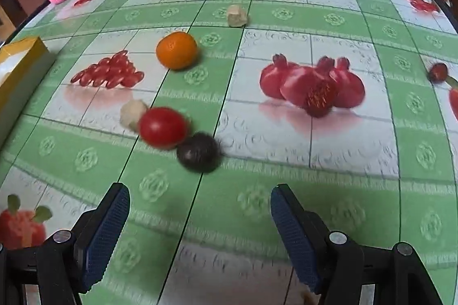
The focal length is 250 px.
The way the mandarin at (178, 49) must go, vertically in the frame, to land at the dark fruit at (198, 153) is down.
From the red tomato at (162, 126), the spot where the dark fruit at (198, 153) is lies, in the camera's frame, 2cm to the right, 2cm down and 1cm back.
